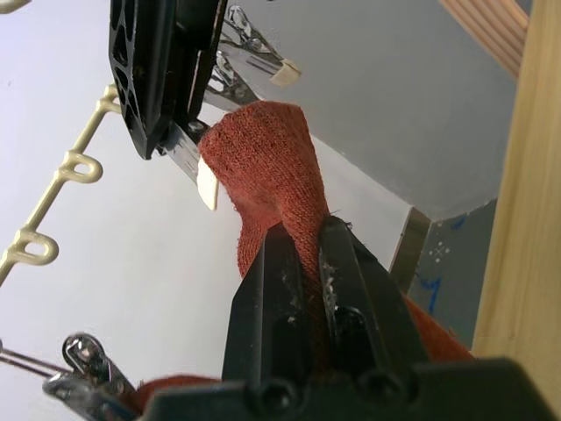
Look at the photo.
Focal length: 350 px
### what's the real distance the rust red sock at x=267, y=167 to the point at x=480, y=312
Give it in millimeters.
229mm

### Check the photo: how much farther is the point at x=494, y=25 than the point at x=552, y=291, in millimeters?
117mm

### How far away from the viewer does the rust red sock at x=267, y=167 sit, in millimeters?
89mm

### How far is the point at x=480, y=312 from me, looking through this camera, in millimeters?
243mm

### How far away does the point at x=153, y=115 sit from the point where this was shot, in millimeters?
136mm

